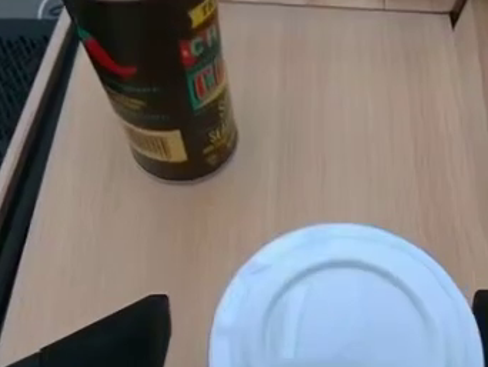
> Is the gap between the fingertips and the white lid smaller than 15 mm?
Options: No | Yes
No
